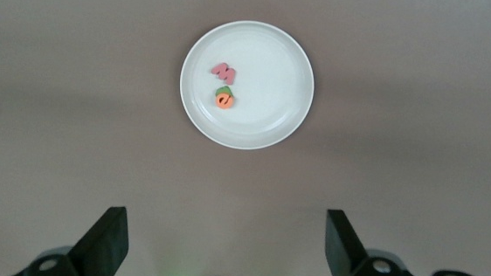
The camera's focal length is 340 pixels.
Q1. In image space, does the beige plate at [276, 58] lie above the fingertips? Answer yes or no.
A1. Yes.

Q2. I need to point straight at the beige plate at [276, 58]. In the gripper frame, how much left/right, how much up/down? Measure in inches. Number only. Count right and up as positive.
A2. (2.0, 2.8)

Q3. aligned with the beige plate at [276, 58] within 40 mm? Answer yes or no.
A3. No.

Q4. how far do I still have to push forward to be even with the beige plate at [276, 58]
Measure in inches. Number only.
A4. 14.0

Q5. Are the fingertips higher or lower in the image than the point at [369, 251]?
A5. Higher.

